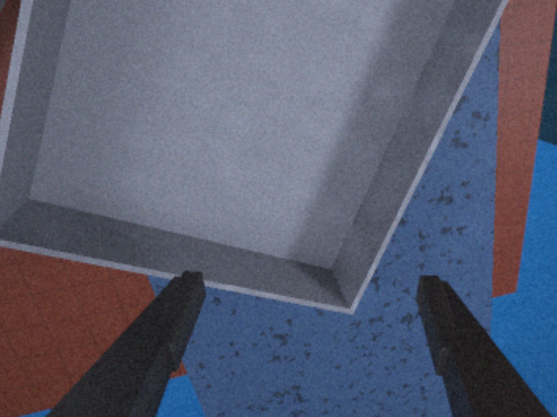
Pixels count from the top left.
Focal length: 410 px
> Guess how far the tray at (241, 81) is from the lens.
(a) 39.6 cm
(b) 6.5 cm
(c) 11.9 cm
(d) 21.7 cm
d
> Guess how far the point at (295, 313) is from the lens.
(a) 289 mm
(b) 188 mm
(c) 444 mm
a
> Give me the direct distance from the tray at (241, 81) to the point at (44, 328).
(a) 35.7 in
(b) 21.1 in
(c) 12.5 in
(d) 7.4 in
d
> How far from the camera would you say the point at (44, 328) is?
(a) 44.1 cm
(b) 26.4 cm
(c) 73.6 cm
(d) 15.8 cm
b
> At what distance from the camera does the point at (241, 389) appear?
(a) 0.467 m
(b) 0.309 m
b
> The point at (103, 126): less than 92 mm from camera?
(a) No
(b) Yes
a
